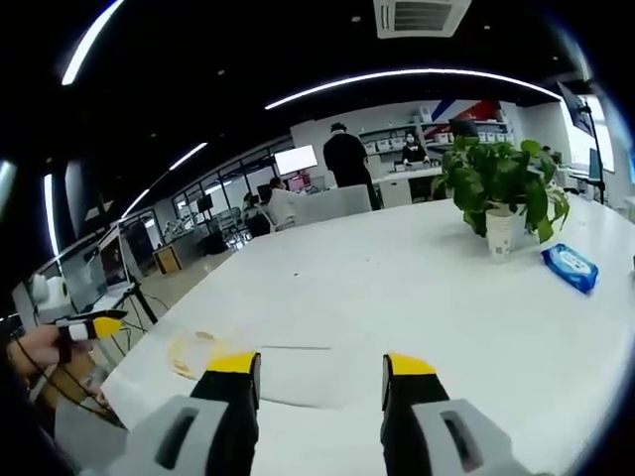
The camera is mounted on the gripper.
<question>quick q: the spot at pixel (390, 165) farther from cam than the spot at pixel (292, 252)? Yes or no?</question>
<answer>yes</answer>
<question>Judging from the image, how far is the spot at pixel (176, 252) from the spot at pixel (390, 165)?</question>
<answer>4.97 m</answer>
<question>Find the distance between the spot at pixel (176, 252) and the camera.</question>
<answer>3.87 m</answer>
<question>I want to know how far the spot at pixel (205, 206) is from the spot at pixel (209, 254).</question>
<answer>1.11 m</answer>
